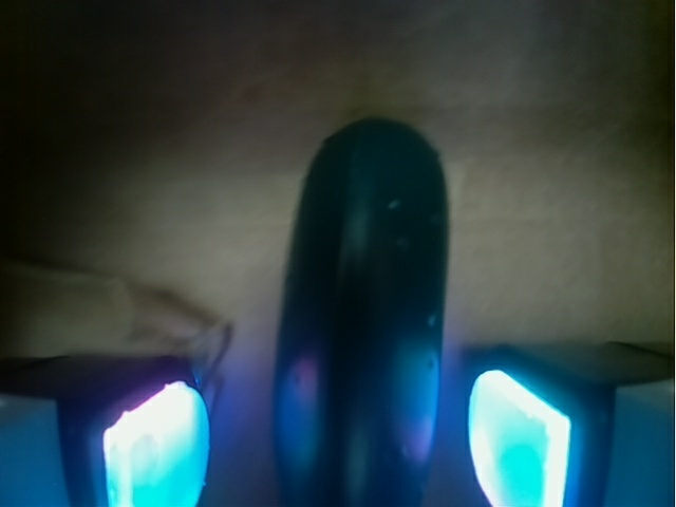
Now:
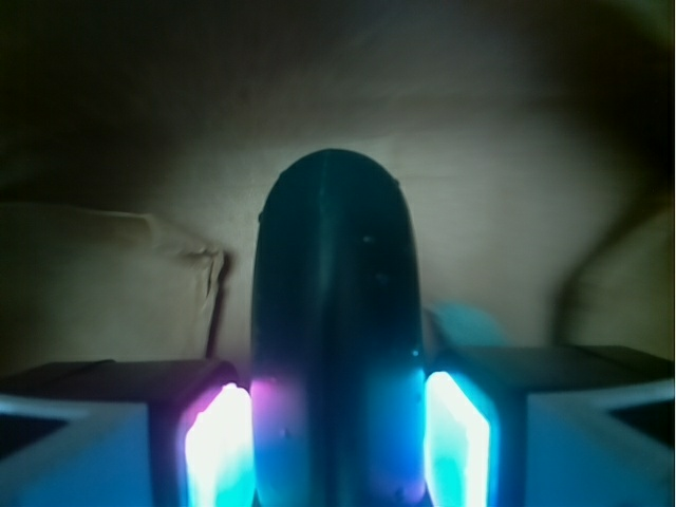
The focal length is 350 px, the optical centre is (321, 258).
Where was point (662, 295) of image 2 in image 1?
out of view
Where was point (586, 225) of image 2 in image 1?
out of view
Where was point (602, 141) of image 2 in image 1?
out of view
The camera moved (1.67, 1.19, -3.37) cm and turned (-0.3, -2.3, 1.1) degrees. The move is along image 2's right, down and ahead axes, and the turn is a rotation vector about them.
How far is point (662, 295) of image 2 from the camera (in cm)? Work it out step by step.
Same point in image 1: out of view, so can't triangulate
Depth by eye ≈ 10.2 cm
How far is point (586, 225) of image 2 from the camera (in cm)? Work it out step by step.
Same point in image 1: out of view, so can't triangulate
Depth by eye ≈ 10.2 cm
